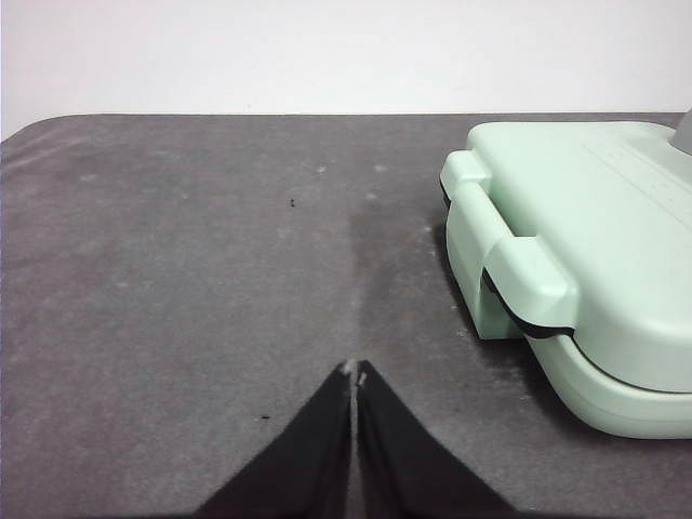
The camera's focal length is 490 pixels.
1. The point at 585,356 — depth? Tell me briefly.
Estimated at 21.6 centimetres.
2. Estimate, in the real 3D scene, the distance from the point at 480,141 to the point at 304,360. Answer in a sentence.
The distance is about 20.3 centimetres.
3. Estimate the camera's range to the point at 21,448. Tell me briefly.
Somewhere near 23.7 centimetres.
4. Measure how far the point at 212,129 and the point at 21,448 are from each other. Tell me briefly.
Approximately 47.4 centimetres.
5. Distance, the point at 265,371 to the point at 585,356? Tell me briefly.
About 16.7 centimetres.
